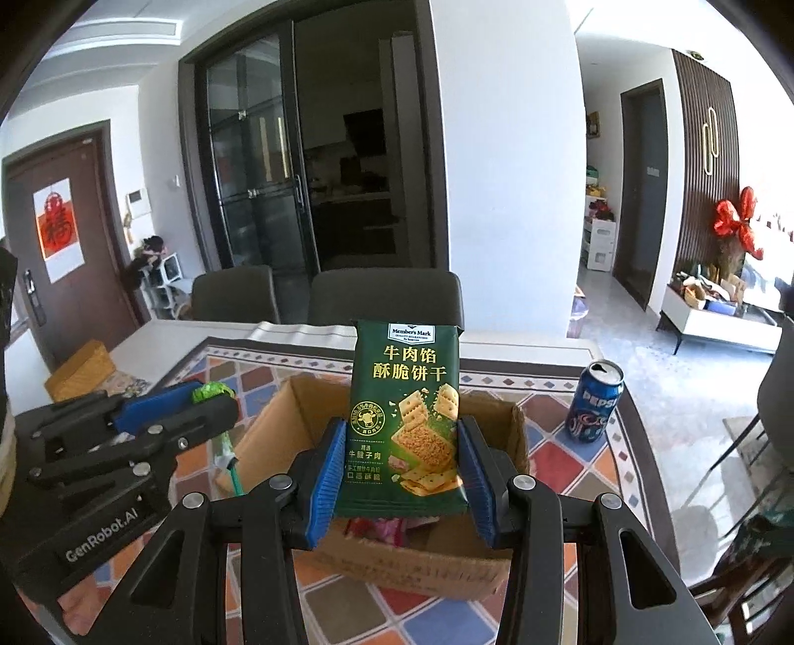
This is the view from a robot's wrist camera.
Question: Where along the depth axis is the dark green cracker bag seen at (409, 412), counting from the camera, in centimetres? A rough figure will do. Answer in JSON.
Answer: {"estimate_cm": 11}

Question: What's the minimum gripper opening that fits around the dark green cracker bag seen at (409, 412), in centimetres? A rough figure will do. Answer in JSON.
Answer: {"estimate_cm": 4}

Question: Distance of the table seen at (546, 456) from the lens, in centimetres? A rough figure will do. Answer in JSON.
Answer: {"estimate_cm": 35}

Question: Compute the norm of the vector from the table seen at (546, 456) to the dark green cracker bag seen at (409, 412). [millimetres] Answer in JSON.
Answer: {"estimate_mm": 326}

